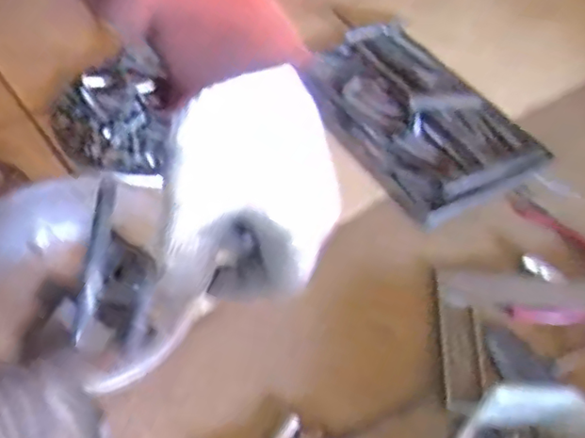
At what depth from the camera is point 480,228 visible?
523 millimetres

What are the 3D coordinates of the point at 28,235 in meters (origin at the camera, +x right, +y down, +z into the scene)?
(-0.198, 0.013, 0.441)

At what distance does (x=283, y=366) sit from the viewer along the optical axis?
1.442 feet

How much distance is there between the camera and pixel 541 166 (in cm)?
56.1

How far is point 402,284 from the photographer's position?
485 millimetres

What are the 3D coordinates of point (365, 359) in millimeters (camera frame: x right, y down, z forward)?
(55, 107, 452)

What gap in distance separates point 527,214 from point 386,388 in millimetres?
214

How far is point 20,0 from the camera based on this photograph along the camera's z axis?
719 millimetres

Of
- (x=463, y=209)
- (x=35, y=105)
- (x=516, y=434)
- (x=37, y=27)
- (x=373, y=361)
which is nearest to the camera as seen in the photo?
(x=516, y=434)

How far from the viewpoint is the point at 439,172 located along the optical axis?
1.781 ft

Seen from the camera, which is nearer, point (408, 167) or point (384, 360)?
point (384, 360)

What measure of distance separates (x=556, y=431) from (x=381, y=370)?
0.400ft

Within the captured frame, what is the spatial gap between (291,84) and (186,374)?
0.231 meters

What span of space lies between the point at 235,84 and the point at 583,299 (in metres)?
0.359

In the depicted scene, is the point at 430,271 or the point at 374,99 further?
the point at 374,99

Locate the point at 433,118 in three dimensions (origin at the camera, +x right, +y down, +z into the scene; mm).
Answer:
(138, -99, 585)

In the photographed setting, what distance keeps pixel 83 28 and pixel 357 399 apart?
50.8 cm

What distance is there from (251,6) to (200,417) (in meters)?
0.278

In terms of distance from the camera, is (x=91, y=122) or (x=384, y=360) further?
(x=91, y=122)

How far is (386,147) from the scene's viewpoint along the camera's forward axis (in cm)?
56.4

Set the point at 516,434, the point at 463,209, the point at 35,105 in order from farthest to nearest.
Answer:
the point at 35,105 > the point at 463,209 > the point at 516,434

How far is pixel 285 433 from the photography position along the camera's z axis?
0.392 m

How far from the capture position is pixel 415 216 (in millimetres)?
522
